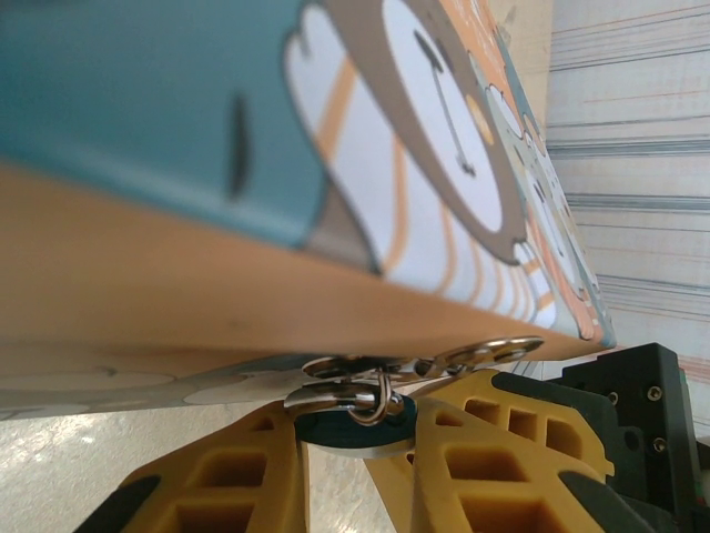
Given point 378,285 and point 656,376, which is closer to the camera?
point 378,285

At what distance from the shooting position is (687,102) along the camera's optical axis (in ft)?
1.694

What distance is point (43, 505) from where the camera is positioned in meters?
0.122

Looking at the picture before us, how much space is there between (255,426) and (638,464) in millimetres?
119

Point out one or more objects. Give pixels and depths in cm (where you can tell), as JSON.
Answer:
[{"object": "tiny padlock", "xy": [346, 429], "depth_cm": 8.1}, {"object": "silvery hasp", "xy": [477, 353]}, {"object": "thin shackle", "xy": [383, 405], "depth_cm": 7.9}, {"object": "LOVE tin", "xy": [166, 134]}]

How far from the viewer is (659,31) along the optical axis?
1.684ft

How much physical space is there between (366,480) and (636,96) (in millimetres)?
564

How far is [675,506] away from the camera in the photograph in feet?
0.401

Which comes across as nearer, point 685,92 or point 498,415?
point 498,415

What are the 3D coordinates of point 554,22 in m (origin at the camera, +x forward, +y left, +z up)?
(0.570, -0.272, 0.321)

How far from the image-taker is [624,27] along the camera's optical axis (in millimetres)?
530

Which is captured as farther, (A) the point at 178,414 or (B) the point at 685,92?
(B) the point at 685,92

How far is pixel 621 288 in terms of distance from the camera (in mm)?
611

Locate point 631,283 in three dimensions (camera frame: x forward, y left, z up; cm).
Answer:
(60.4, -39.6, -2.8)

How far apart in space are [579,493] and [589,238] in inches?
25.41

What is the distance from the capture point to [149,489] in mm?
61

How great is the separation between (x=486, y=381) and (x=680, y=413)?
6.5cm

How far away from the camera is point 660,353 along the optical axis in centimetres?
14.2
